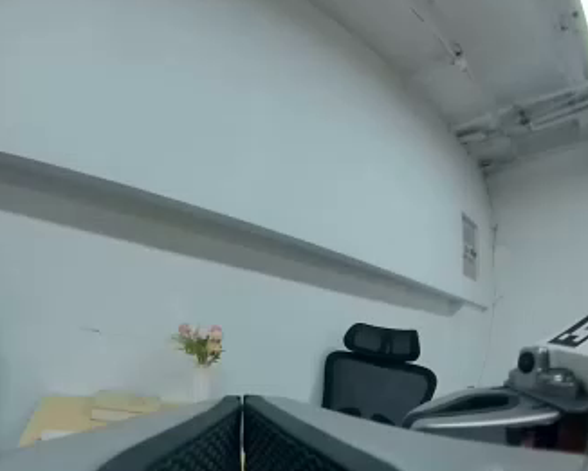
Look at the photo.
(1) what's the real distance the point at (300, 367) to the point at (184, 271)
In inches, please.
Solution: 29.5 in
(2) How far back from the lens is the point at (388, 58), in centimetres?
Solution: 212.0 cm
